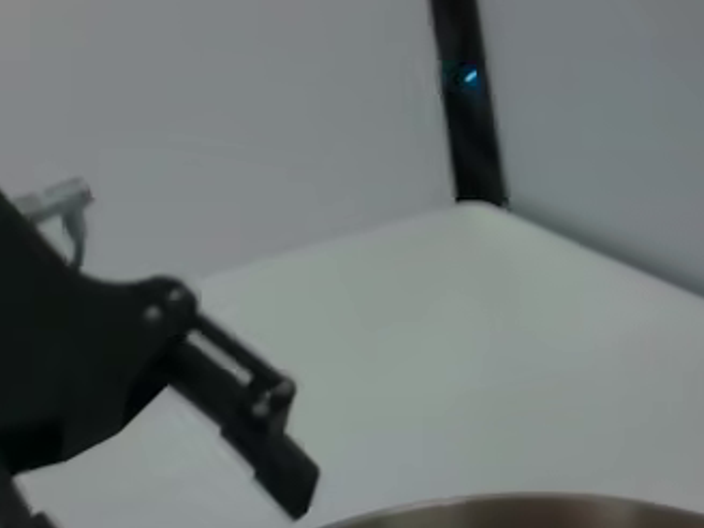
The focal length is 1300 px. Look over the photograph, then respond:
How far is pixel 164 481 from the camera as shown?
617 millimetres

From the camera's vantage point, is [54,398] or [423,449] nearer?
[54,398]

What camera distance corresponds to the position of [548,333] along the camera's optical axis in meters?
0.713

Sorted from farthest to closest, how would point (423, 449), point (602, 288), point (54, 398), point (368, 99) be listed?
point (368, 99), point (602, 288), point (423, 449), point (54, 398)

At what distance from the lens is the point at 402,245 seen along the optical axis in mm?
888

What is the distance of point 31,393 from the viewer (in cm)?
34.1

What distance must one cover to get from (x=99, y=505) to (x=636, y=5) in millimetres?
389

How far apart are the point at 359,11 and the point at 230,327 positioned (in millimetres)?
240

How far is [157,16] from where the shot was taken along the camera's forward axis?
82.7 cm

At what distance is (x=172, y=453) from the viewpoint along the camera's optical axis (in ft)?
2.117

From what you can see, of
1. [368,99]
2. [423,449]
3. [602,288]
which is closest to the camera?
[423,449]

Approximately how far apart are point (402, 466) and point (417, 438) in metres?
0.028

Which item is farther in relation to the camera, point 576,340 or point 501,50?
point 501,50

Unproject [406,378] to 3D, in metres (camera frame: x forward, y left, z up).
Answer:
(0.686, -0.029, -0.061)

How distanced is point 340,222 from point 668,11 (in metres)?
0.306

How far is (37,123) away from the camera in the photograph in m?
0.817

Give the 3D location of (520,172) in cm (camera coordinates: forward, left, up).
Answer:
(91.3, -11.8, 6.4)

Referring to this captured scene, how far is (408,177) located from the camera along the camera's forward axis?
36.74 inches

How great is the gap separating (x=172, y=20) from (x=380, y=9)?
0.478ft

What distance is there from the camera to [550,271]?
31.48 inches

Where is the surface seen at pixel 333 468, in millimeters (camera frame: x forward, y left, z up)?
(606, 9, -96)

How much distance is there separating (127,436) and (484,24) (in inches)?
15.58
